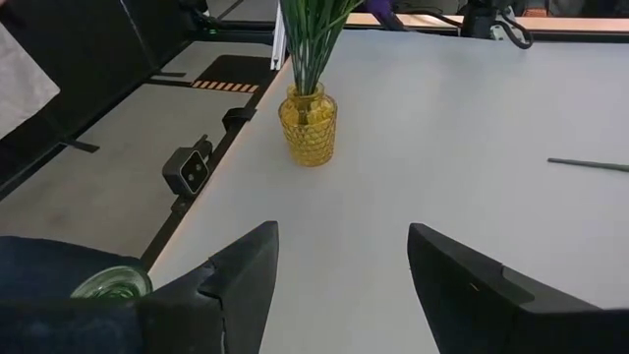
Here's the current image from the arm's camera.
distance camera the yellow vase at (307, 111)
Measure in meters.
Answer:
0.383 meters
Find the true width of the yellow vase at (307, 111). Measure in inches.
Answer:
2.6 inches
